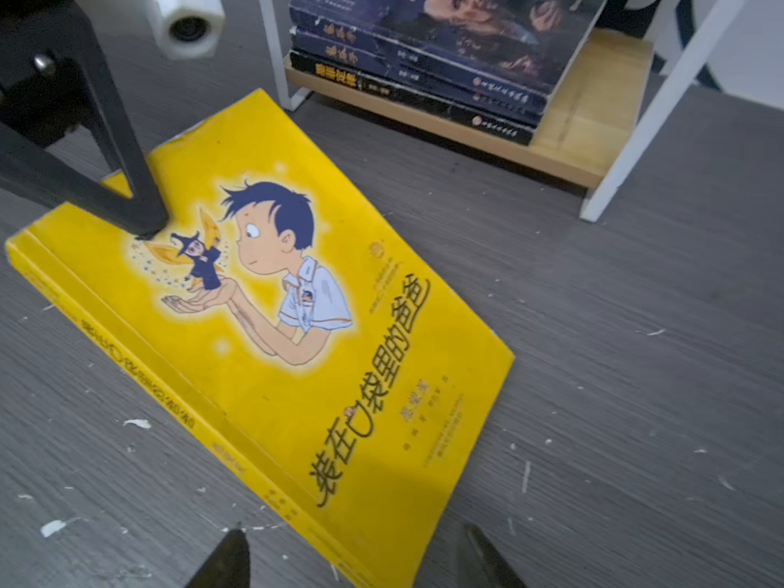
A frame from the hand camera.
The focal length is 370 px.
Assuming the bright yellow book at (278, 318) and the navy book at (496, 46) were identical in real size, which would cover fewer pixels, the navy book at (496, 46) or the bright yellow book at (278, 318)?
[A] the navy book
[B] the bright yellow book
A
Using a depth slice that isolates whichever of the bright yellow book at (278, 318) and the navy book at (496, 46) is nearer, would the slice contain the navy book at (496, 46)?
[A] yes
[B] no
B
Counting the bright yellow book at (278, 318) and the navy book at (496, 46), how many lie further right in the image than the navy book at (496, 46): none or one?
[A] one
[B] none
B
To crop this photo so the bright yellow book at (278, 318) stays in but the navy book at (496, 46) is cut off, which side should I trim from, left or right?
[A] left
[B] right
B
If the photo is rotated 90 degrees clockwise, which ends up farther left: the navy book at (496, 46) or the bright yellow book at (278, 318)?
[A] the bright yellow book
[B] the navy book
A
